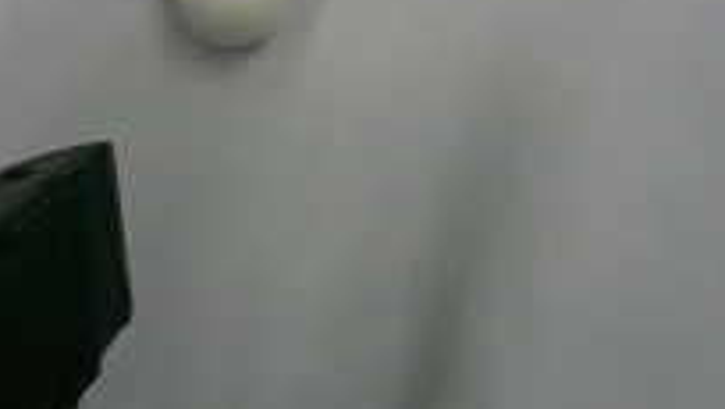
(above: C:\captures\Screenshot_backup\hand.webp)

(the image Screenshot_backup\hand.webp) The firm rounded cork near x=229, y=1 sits 17.1 cm from the camera.
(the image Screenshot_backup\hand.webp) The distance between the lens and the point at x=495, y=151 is 19.1 cm.
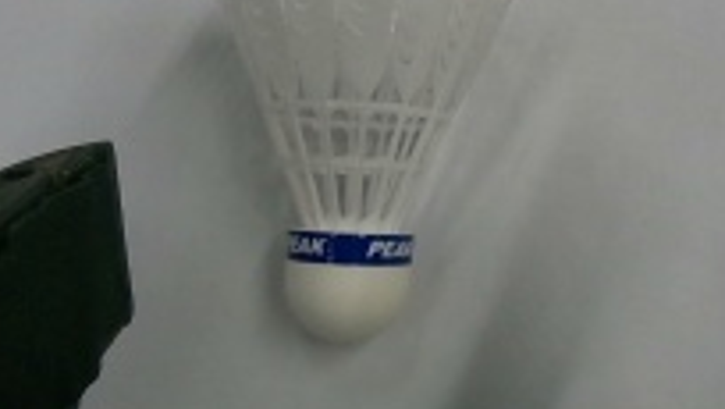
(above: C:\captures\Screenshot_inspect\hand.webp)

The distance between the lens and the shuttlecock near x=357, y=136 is 14.8 cm.
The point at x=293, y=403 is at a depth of 16.9 cm.
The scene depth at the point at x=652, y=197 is 17.7 cm.
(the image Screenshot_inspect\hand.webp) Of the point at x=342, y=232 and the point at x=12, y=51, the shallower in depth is the point at x=342, y=232.
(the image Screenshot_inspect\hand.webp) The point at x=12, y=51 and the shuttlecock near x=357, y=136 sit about 9.8 cm from each other.
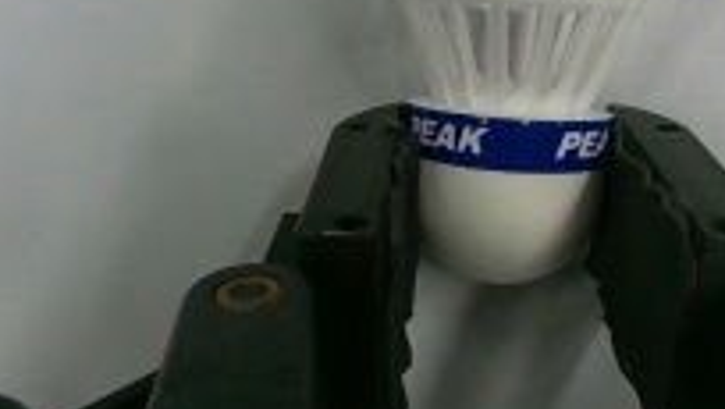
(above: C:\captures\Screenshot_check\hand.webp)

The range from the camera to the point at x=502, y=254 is 8.8 cm.
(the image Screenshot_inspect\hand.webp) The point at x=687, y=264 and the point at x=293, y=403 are 9.4 cm apart.
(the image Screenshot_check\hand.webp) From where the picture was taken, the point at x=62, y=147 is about 12.0 cm away.
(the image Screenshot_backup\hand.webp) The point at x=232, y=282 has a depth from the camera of 18.8 cm.
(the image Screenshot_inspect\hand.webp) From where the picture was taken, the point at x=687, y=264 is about 17.3 cm away.
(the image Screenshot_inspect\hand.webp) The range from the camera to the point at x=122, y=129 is 18.7 cm.
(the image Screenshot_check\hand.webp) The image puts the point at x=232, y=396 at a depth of 5.9 cm.
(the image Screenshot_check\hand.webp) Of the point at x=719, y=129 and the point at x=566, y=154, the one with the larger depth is the point at x=719, y=129.
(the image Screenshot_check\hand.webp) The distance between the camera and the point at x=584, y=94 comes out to 8.3 cm.
